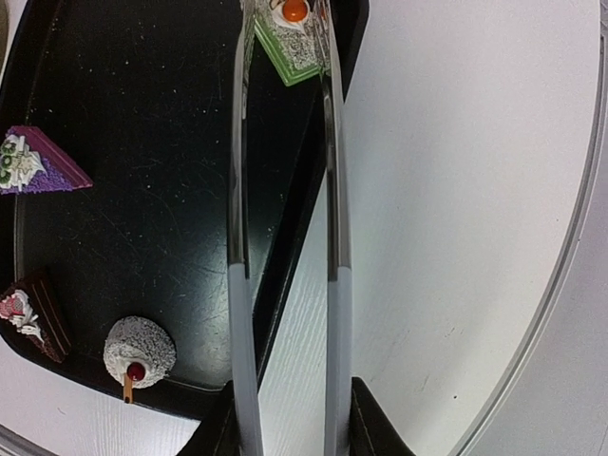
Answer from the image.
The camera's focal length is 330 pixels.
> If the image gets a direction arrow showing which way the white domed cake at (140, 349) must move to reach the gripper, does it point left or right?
right
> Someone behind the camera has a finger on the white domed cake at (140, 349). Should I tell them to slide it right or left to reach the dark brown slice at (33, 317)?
left
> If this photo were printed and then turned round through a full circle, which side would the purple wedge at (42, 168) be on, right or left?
left
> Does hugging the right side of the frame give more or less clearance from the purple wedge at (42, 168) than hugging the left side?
more
